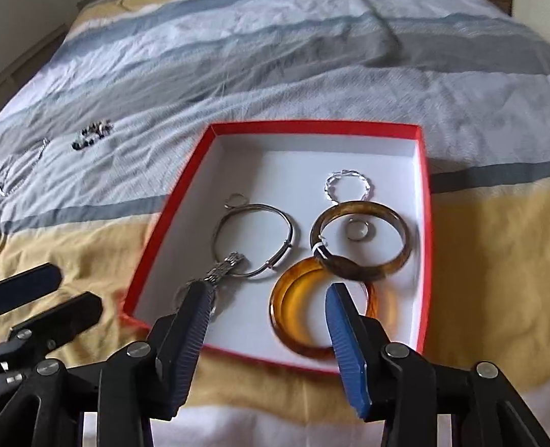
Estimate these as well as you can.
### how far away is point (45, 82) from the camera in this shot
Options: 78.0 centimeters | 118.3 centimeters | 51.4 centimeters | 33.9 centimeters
78.0 centimeters

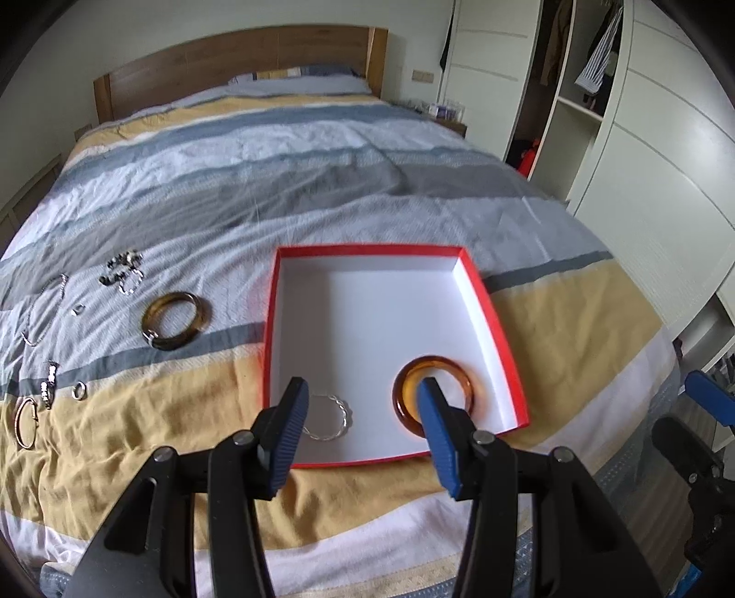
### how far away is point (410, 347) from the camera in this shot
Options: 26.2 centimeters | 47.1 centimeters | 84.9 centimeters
26.2 centimeters

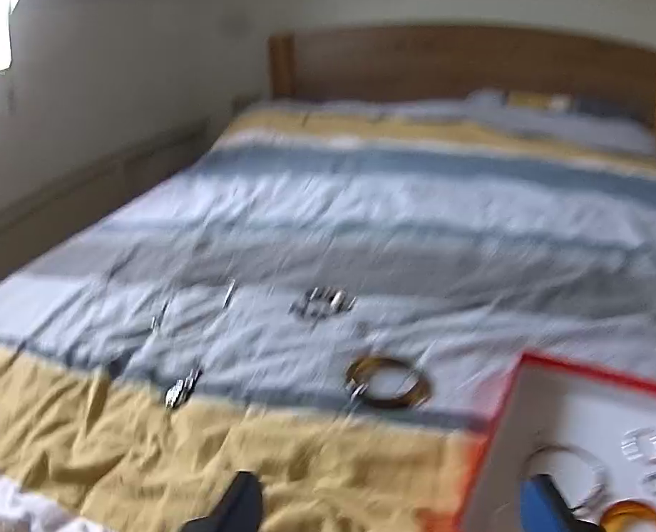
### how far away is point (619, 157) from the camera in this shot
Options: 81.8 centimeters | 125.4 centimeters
125.4 centimeters

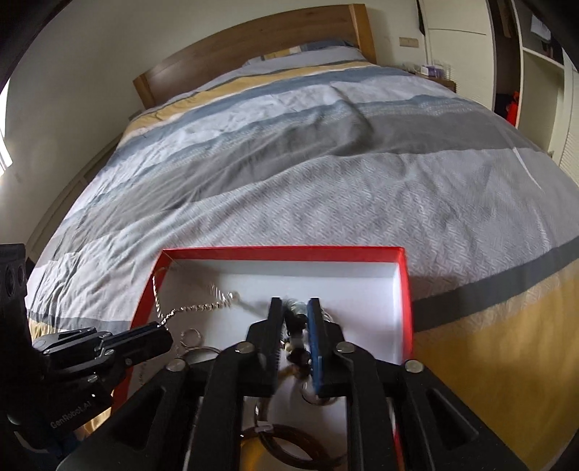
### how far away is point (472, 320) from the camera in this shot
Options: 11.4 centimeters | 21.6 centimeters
11.4 centimeters

